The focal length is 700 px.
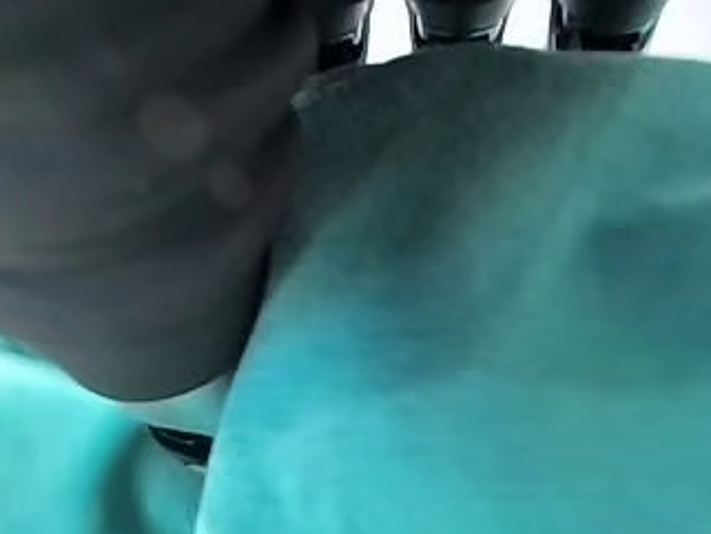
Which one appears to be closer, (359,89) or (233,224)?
(233,224)

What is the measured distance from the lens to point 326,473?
77 millimetres

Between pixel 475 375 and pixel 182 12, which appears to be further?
pixel 475 375

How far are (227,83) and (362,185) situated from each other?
0.03 m

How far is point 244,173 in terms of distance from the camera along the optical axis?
0.238ft

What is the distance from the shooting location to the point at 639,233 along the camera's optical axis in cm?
9.1

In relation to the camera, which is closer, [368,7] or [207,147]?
[207,147]

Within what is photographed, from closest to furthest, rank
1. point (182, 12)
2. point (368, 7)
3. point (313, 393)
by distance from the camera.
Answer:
point (182, 12)
point (313, 393)
point (368, 7)

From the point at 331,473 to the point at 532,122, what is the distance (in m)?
0.05

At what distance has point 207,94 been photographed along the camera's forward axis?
0.06 m

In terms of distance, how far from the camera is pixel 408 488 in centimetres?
7.6

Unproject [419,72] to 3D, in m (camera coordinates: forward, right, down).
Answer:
(0.098, 0.009, -0.026)

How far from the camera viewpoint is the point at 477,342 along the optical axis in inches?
3.21

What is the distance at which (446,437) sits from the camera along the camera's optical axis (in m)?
0.08

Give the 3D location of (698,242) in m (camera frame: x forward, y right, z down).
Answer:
(0.090, 0.044, -0.003)

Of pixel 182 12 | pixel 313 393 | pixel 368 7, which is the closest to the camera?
pixel 182 12

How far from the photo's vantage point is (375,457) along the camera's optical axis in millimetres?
77

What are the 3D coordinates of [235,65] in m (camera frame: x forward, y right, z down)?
(0.065, -0.010, -0.017)

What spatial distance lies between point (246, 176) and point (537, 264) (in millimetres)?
38

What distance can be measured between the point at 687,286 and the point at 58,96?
0.07 meters

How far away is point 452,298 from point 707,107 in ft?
0.15

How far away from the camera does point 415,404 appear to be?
0.08 meters
